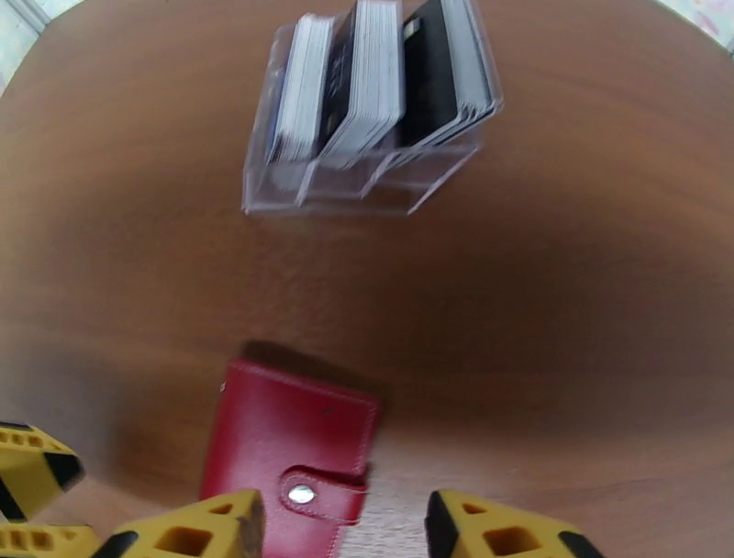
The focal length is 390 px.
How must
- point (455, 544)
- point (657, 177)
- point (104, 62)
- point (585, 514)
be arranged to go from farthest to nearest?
point (104, 62) → point (657, 177) → point (585, 514) → point (455, 544)

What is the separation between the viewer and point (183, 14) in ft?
0.797

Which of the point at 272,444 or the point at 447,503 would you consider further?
the point at 272,444

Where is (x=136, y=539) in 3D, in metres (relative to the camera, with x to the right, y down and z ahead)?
(-0.045, 0.047, 0.054)

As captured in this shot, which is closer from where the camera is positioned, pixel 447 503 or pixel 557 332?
pixel 447 503

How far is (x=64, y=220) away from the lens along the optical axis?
0.216 metres

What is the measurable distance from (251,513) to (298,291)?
134mm

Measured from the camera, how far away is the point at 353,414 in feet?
0.594

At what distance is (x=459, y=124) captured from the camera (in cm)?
13.2

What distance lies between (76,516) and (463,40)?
14.61 inches

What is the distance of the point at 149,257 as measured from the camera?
0.206 meters

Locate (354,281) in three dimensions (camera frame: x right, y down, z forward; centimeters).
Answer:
(-0.5, -1.1, 19.6)

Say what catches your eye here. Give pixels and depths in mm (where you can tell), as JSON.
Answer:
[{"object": "card holder", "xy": [289, 450], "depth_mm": 177}, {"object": "clear plastic stand", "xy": [358, 188]}, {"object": "credit cards", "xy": [367, 93], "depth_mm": 140}]

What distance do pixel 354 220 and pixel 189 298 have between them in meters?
0.101

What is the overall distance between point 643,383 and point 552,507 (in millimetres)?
90

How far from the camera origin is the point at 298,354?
0.630ft

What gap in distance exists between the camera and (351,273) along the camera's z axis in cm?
19.7

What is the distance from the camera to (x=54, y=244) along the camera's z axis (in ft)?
0.702
